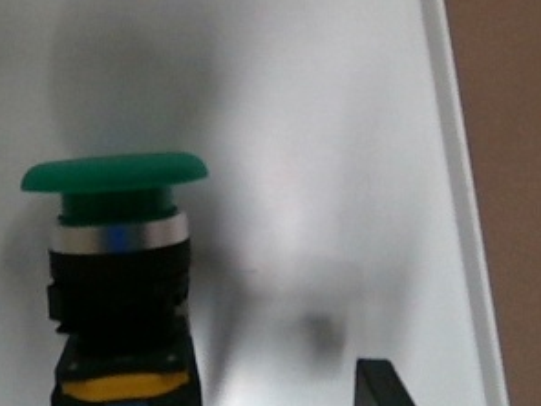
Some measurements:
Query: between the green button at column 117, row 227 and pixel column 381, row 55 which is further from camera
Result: pixel column 381, row 55
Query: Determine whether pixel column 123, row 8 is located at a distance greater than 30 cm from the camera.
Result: no
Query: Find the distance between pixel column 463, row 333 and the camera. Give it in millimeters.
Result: 188 mm
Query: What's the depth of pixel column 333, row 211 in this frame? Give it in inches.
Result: 7.1 in
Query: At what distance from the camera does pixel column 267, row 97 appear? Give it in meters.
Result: 0.175 m
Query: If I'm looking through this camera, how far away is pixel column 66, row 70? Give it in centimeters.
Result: 16.6 cm
